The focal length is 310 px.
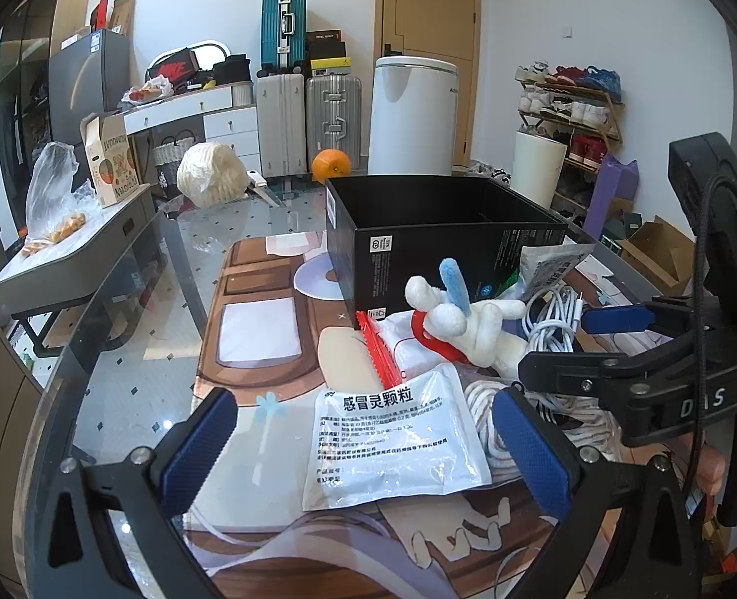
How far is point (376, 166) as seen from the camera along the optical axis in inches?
18.13

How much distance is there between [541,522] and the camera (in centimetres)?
10.0

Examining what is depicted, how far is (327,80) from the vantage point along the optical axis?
1486mm

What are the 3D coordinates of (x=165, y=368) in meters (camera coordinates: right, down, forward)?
(-0.140, 0.047, 0.172)

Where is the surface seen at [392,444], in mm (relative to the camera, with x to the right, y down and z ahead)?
(11, 64, 125)

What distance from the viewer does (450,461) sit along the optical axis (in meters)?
0.112

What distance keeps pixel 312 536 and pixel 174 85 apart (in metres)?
2.287

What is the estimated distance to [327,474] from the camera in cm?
11.9

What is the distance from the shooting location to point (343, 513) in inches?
4.39

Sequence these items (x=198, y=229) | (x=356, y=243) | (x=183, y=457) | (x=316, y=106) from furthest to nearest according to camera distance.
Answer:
(x=316, y=106)
(x=198, y=229)
(x=356, y=243)
(x=183, y=457)

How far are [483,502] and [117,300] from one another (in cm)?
34.1

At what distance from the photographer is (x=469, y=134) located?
2.371 meters

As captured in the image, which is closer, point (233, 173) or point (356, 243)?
point (356, 243)

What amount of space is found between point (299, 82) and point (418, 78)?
156.0 cm

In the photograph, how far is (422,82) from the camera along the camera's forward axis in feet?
1.149

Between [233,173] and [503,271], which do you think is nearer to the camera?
[503,271]

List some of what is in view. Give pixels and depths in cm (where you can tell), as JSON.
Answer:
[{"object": "white plush toy", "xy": [472, 318]}, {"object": "white medicine pouch", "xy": [392, 447], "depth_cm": 12.4}, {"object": "open black box", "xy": [436, 238], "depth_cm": 17.9}]

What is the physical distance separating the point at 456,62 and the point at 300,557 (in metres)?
2.904
